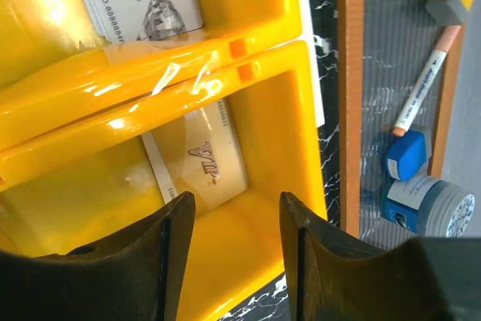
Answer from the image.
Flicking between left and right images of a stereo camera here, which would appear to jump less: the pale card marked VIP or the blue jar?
the blue jar
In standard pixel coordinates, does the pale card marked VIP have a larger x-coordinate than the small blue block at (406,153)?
no
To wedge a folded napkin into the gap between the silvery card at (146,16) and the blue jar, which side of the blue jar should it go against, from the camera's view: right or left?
left
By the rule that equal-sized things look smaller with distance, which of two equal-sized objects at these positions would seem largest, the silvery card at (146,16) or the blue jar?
the silvery card
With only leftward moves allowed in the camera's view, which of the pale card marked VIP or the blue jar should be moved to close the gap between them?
the blue jar
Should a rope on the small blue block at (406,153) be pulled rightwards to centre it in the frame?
no
